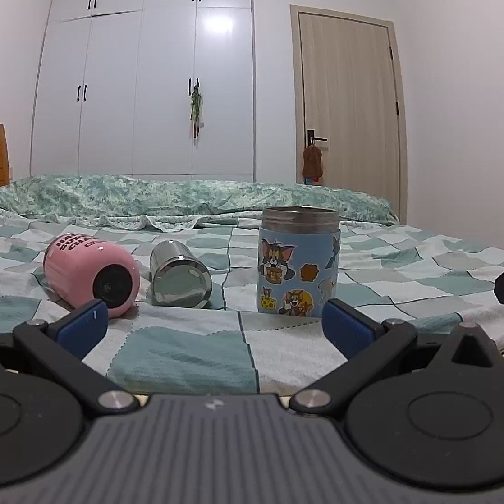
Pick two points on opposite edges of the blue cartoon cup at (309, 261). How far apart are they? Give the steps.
Actual span ≈ 7.6 cm
Edge pixels: (257, 257), (338, 264)
Apparent span = √((338 - 257)² + (264 - 257)²) = 81 px
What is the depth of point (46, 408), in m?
0.05
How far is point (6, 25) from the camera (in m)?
1.71
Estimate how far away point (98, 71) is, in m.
2.26
